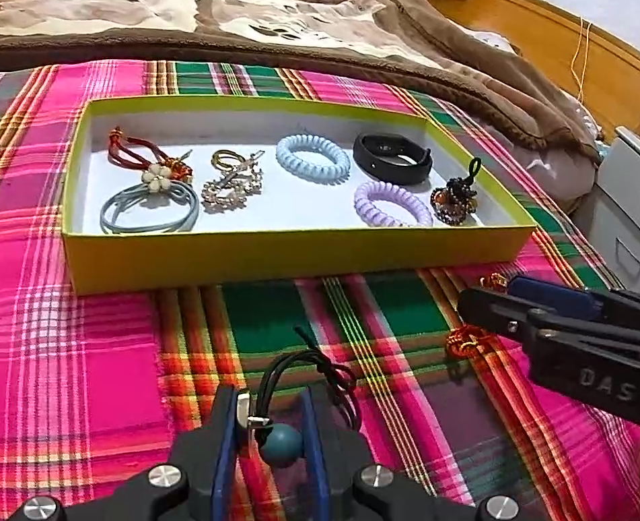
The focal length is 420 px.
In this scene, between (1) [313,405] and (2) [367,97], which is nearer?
(1) [313,405]

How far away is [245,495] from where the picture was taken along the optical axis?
0.121m

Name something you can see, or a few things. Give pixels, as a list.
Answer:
- black cord hair tie (281, 445)

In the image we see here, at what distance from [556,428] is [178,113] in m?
0.302

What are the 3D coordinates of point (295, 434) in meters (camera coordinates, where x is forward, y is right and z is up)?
(0.110, -0.006, -0.049)

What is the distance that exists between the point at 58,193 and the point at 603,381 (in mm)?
275

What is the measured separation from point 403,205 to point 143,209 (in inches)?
6.57

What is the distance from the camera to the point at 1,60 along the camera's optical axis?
40.2 centimetres

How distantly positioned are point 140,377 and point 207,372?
2.6 cm

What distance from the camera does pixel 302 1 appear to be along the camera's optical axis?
1.528 meters

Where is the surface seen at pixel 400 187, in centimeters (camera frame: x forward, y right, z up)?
(27.9, 5.6, 5.0)

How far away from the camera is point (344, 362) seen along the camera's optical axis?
0.175m

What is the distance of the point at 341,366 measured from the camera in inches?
6.76

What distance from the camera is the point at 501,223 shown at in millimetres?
286

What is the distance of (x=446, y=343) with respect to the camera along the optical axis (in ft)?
0.659

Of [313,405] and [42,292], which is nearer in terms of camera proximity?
[313,405]

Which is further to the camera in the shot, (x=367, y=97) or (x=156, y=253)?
(x=367, y=97)

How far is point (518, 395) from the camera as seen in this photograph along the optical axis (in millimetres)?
187
